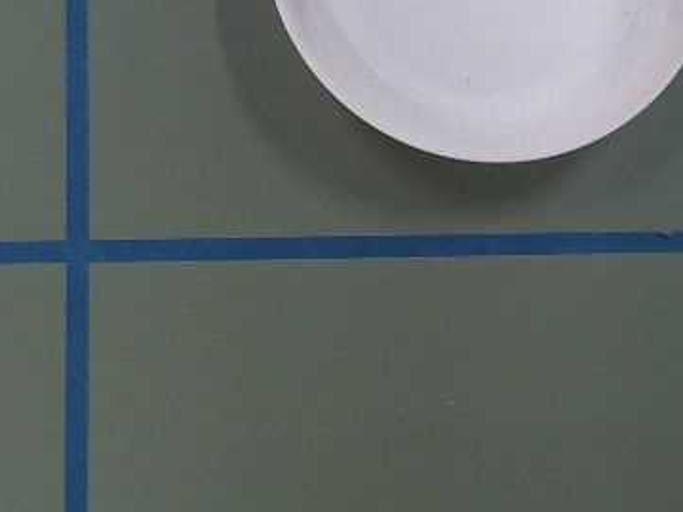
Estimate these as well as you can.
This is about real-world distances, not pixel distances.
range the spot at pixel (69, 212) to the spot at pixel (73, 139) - 3 centimetres.
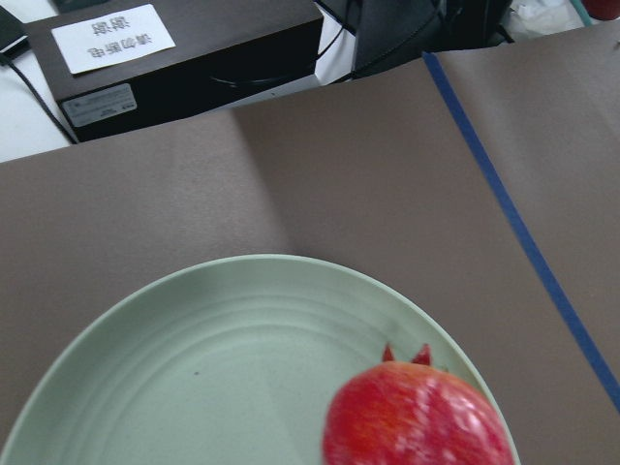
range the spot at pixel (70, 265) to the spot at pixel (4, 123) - 21 centimetres.
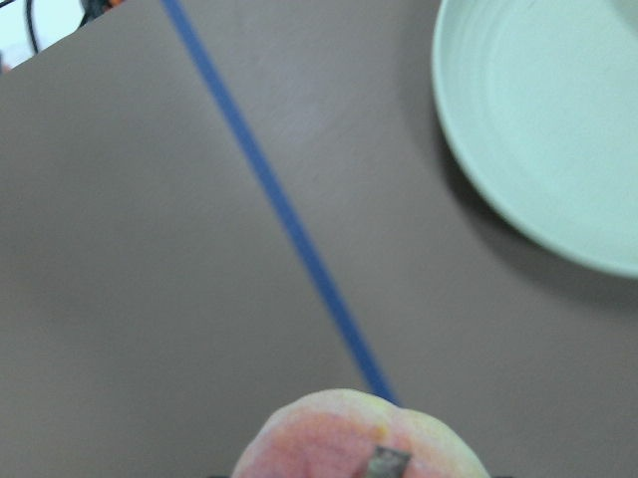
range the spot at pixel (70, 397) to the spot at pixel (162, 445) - 6 centimetres.
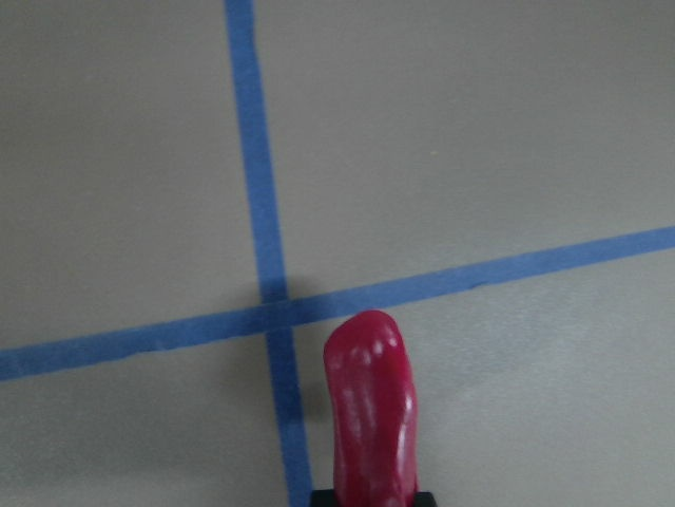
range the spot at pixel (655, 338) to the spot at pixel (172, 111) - 23 centimetres.
